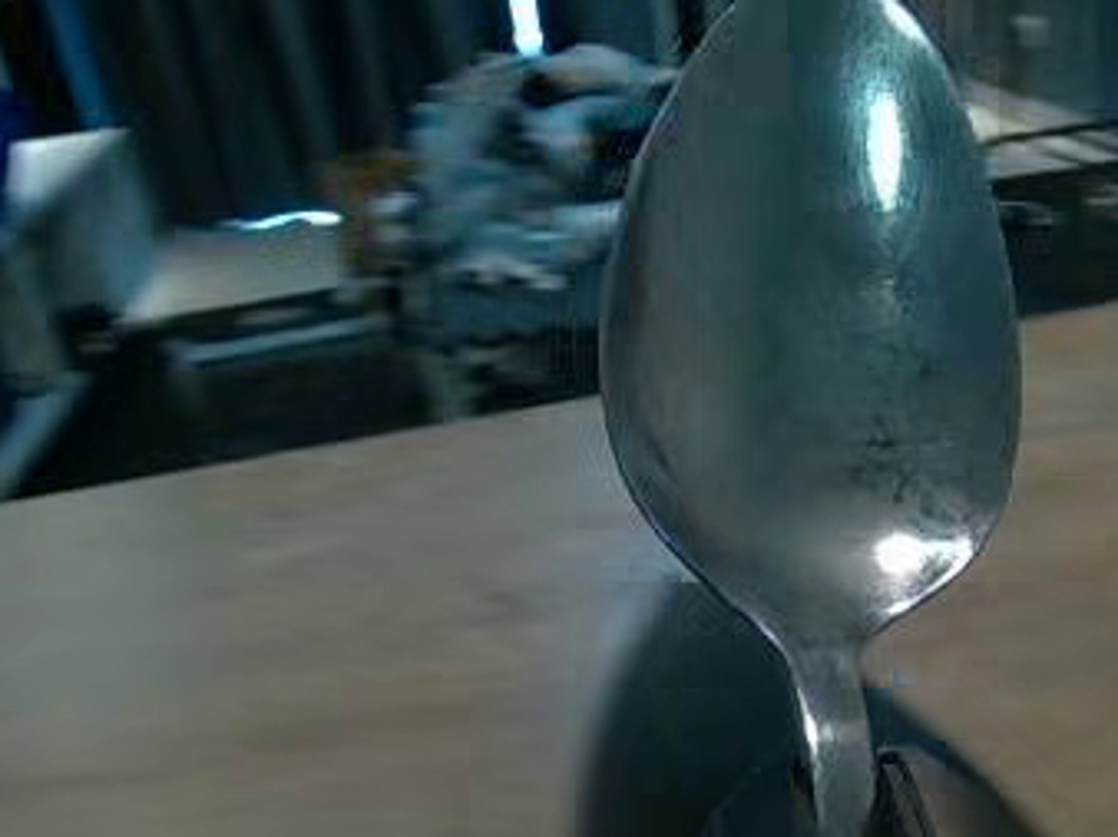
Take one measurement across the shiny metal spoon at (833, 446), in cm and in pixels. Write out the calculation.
Physical size ≈ 3.9 cm
Edge pixels: (613, 446), (1013, 446)
Size in pixels = 1013 - 613 = 400 px
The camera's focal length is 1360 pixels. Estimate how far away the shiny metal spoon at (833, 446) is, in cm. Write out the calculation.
Depth = focal length · physical size / size in pixels = 1360 · 3.9 / 400 = 13.3 cm
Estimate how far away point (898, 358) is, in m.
0.125
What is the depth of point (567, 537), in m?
0.416
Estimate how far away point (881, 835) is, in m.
0.100
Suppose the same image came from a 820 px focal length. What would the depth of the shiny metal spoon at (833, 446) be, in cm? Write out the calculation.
Depth = focal length · physical size / size in pixels = 820 · 3.9 / 400 = 8.0 cm
